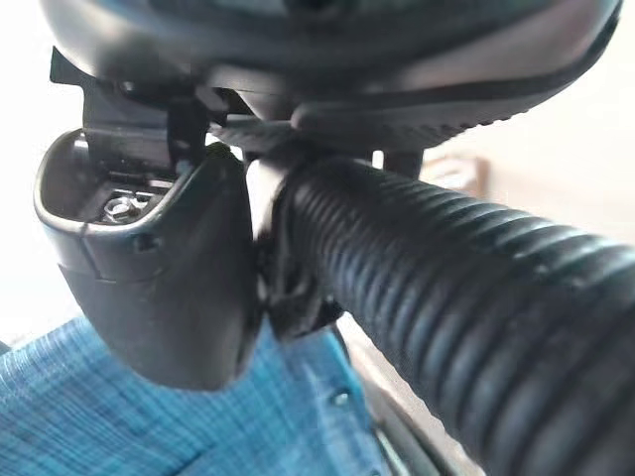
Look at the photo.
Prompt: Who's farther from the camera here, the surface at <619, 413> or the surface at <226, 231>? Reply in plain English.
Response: the surface at <226, 231>

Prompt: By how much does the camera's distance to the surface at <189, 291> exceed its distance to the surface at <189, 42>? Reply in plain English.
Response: Close to 2.3 cm.

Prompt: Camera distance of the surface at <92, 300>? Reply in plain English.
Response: 6.2 cm from the camera.

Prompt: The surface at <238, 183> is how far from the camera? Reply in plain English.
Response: About 6.8 cm from the camera.

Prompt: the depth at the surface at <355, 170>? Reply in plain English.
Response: Around 7.4 cm.

